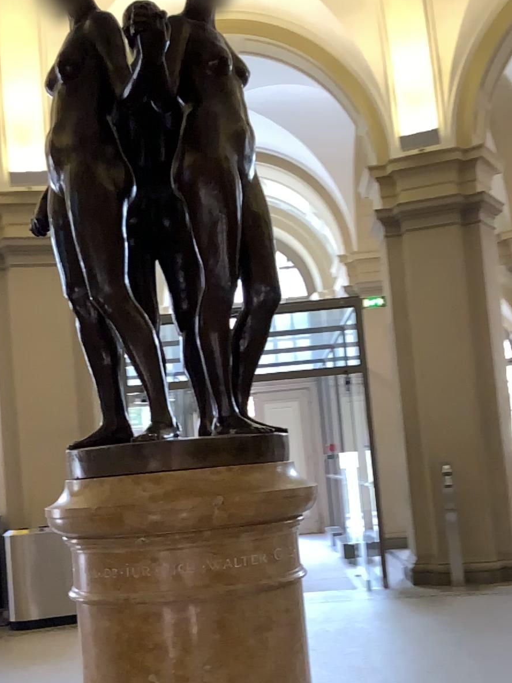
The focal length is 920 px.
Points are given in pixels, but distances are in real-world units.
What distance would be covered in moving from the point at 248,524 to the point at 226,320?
0.39m

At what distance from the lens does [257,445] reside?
1.67 meters

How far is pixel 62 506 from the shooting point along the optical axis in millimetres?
1659

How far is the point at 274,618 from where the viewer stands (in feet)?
5.37

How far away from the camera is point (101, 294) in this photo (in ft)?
5.61

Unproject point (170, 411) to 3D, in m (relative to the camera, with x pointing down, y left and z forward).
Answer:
(0.14, 0.18, 1.89)

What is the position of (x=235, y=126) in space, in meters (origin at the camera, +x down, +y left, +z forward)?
(-0.41, 0.04, 1.79)

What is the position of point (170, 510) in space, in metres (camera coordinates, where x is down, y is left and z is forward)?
(0.29, 0.15, 1.57)

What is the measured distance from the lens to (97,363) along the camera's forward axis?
68.7 inches

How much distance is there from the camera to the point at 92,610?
163 cm

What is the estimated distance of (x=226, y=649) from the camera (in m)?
1.58

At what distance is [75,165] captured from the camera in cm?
173

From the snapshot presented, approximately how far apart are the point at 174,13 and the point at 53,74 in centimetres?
28

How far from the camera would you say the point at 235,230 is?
1766 mm
